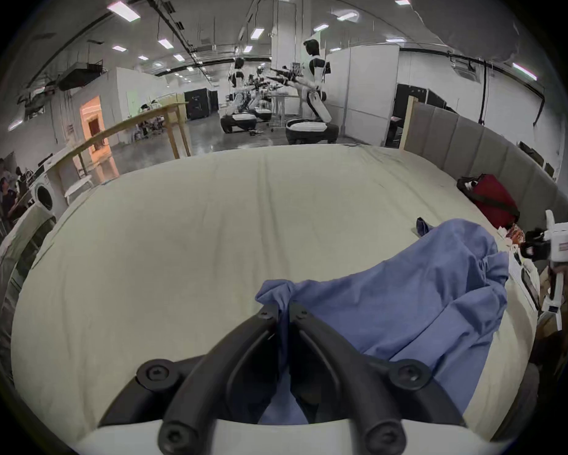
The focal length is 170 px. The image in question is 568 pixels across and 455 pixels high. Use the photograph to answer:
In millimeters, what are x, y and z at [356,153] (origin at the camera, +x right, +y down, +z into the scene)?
(325, -326, 690)

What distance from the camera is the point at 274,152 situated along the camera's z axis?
650mm

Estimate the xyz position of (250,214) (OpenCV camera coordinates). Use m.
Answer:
(-0.066, -0.025, 0.334)

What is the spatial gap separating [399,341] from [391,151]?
993mm

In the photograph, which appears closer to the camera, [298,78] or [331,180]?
[331,180]

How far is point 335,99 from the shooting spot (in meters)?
2.74

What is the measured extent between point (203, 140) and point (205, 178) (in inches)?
124.87

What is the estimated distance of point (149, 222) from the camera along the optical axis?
31.3cm

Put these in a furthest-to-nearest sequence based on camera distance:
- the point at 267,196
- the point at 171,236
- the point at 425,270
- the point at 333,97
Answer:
the point at 333,97 → the point at 267,196 → the point at 171,236 → the point at 425,270

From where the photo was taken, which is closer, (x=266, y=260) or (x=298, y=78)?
(x=266, y=260)

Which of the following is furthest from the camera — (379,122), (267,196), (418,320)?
(379,122)

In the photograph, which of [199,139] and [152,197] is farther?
[199,139]

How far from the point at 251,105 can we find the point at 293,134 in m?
2.75

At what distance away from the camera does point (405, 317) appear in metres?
0.15

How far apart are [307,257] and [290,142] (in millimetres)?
2320

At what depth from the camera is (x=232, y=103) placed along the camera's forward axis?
270.4cm

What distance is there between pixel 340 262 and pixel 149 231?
14.44 inches

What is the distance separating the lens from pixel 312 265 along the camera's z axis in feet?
0.81

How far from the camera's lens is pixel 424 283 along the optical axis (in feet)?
0.57

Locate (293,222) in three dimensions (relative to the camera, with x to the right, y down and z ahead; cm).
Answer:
(1.8, -1.0, 32.0)

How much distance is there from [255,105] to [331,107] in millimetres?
2084

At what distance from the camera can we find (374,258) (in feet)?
0.84

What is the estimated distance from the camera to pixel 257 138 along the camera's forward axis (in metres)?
2.67
